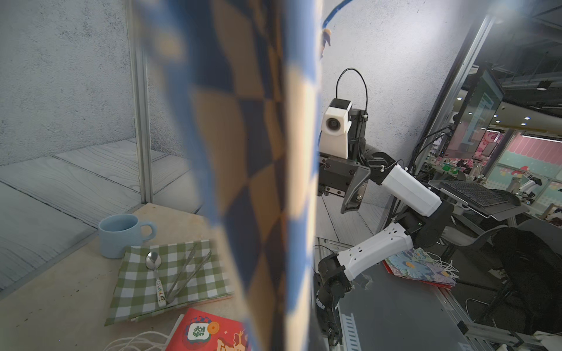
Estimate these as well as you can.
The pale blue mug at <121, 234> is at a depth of 53.5 centimeters.
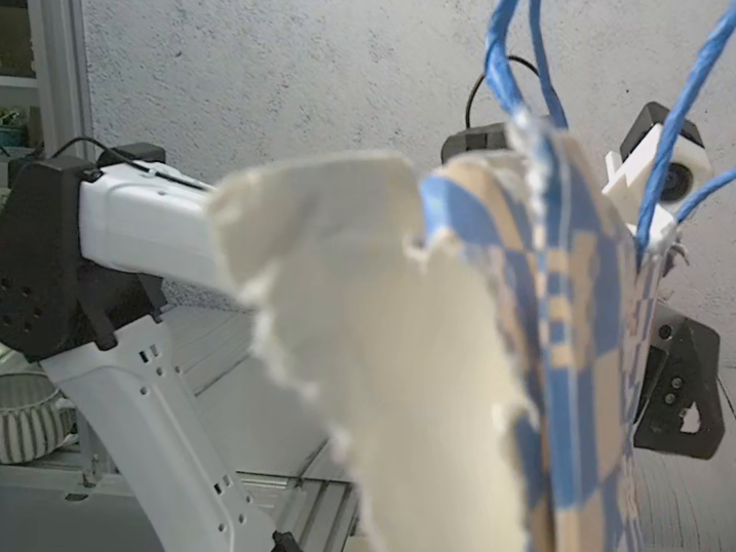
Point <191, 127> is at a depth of 78.9 centimeters.
